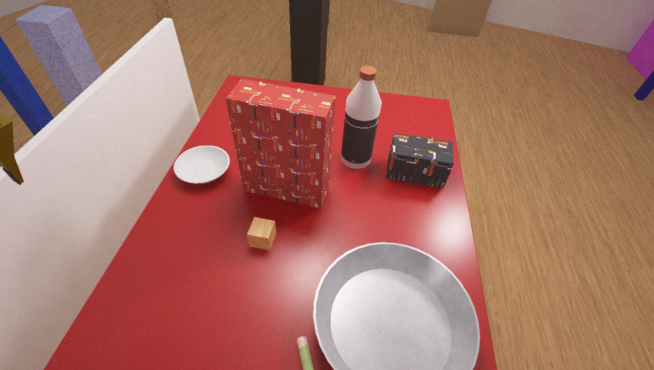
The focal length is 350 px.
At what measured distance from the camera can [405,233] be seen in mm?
659

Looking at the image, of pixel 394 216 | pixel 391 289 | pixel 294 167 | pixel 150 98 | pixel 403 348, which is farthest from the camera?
pixel 150 98

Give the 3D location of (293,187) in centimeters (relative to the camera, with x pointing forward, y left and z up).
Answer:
(66.6, 6.4, -0.5)

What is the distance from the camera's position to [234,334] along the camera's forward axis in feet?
1.714

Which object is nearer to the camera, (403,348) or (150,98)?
(403,348)

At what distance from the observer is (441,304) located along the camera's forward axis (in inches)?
22.20

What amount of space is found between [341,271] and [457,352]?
204 millimetres

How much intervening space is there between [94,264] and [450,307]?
28.28 inches

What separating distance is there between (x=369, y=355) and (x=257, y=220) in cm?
28.2

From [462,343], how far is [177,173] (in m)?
0.591

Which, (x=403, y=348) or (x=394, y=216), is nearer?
(x=403, y=348)

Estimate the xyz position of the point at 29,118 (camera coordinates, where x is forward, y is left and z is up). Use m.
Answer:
(1.285, 1.093, 0.245)

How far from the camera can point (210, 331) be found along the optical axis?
0.524 metres

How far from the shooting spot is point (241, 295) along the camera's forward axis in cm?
56.3

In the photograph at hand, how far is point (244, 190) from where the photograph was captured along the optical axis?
712mm

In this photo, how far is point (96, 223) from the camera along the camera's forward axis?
28.94 inches

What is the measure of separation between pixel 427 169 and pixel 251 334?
1.475 feet

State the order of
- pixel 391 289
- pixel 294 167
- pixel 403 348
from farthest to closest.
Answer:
pixel 294 167 → pixel 391 289 → pixel 403 348

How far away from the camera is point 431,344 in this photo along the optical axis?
0.522 m

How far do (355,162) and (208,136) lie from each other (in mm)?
352

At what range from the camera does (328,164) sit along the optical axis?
0.654 metres

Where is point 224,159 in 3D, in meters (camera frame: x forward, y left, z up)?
(0.751, 0.221, 0.056)

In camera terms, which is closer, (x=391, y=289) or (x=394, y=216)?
(x=391, y=289)
